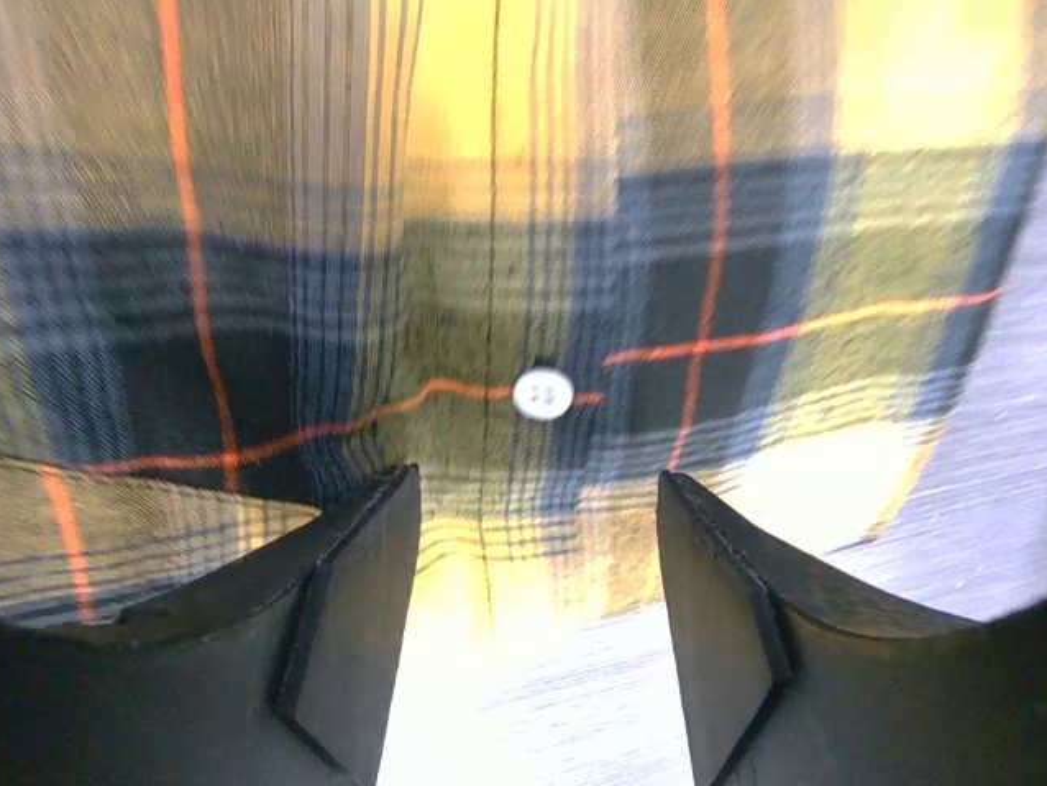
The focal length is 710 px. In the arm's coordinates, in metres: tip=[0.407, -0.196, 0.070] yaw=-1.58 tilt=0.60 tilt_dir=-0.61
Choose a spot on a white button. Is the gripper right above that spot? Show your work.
White button: at (545, 384)
Going straight down, the gripper lands at: (485, 414)
Gap right in the image ≈ 0.016 m
Gap up in the image ≈ 0.007 m
Image right, in the arm's axes = (cos(yaw), sin(yaw)) = (cos(-1.58), sin(-1.58)) = (-0.009, -1.000)
Image up, in the arm's axes = (-sin(yaw), cos(yaw)) = (1.000, -0.009)
Move = gap right × image right + gap up × image up = 0.016 × (-0.009, -1.000) + 0.007 × (1.000, -0.009) = (0.007, -0.016) m
New position = tip + move = (0.407, -0.196) + (0.007, -0.016) = (0.414, -0.212) m
Distance to move = √(0.007² + (-0.016)²) = 0.017 m
Lined up (within 0.02 m)? 0.017 < 0.02, so yes
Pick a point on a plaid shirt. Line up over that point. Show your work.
Plaid shirt: at (245, 220)
Going straight down, the gripper lands at: (485, 414)
Gap right in the image ≈ -0.049 m
Gap up in the image ≈ 0.052 m
Image right, in the arm's axes = (cos(yaw), sin(yaw)) = (cos(-1.58), sin(-1.58)) = (-0.009, -1.000)
Image up, in the arm's axes = (-sin(yaw), cos(yaw)) = (1.000, -0.009)
Move = gap right × image right + gap up × image up = -0.049 × (-0.009, -1.000) + 0.052 × (1.000, -0.009) = (0.052, 0.049) m
New position = tip + move = (0.407, -0.196) + (0.052, 0.049) = (0.459, -0.147) m
Distance to move = √(0.052² + 0.049²) = 0.071 m
Lined up already (within 0.02 m)? 0.071 ≥ 0.02, so no
